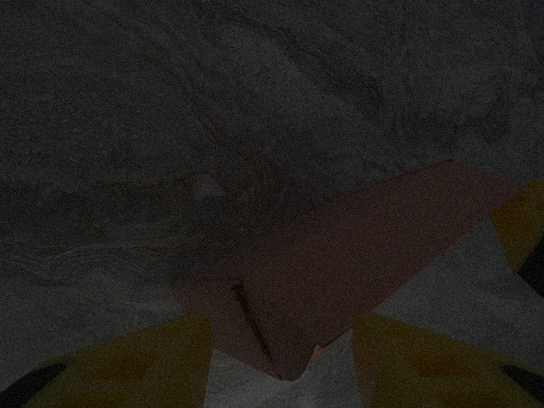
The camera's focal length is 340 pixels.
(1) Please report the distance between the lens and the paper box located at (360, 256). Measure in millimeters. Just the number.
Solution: 135
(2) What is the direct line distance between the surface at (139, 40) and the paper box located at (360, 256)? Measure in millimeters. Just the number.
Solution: 197
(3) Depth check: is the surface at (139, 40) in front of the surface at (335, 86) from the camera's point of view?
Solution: yes
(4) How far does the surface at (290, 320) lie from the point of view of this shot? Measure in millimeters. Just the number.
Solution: 110
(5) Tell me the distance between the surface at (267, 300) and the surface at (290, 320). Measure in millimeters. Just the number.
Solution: 12
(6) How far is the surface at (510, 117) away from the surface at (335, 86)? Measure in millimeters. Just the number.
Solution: 306
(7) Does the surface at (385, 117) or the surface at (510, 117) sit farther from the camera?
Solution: surface at (510, 117)
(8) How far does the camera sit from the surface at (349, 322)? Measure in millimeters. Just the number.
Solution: 109
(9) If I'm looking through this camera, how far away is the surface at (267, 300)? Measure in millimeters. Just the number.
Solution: 118
